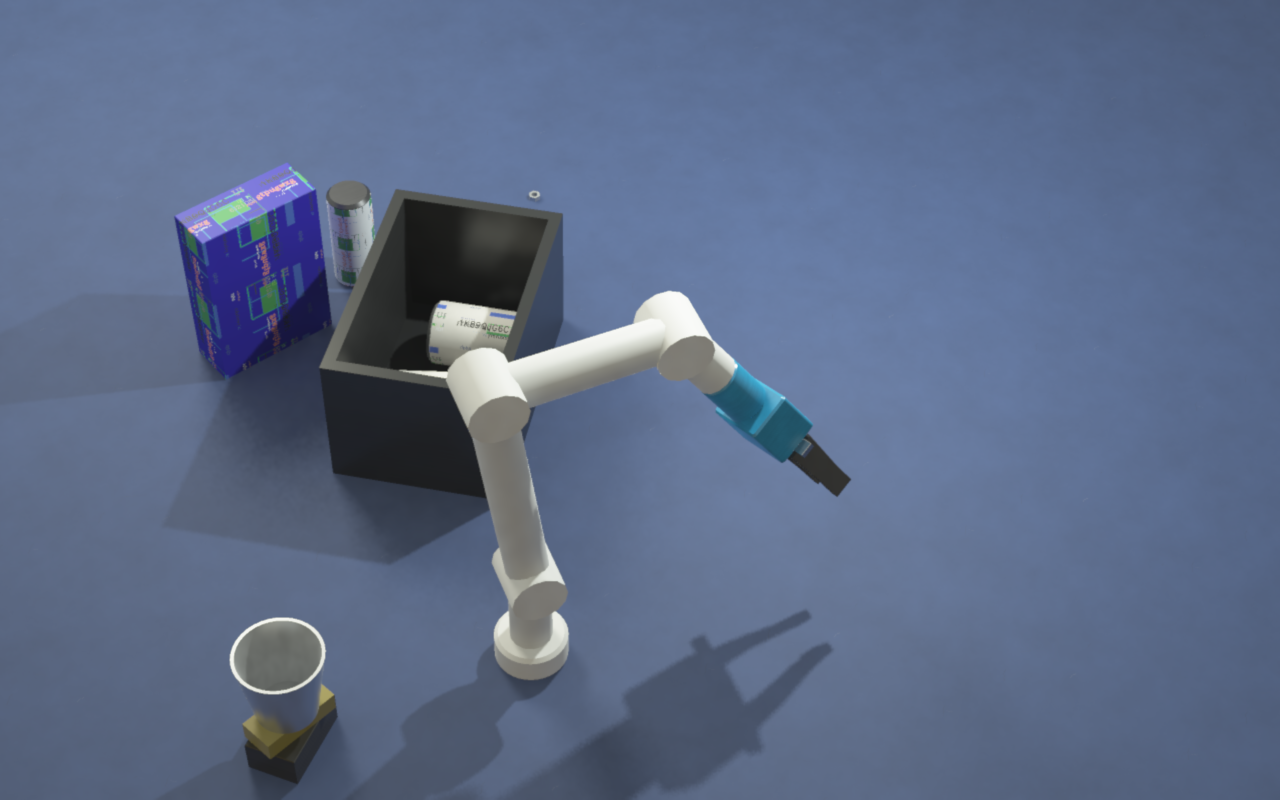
distance from the can at (350, 228) to the spot at pixel (502, 121): 38 cm.
the spot at pixel (1055, 640) observed depth: 219 cm.
camera range to the spot at pixel (520, 570): 203 cm.
